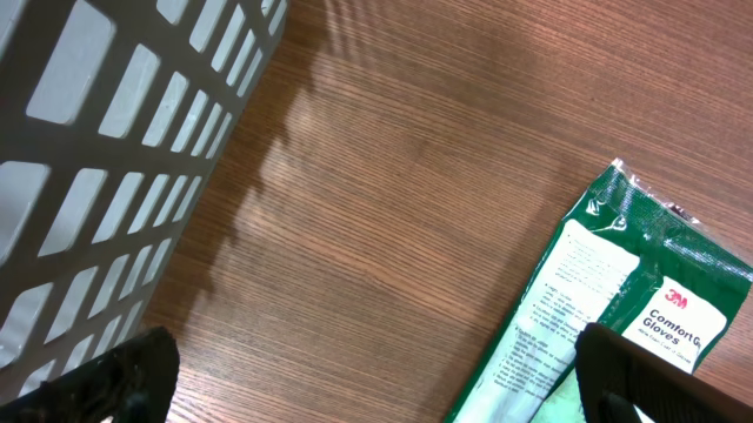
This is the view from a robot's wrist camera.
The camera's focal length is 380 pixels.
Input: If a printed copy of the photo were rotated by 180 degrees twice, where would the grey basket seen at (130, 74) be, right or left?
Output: Left.
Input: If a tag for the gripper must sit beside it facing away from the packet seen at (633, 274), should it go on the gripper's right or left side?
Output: Left.
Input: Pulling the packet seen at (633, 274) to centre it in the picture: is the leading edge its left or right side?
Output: Left.
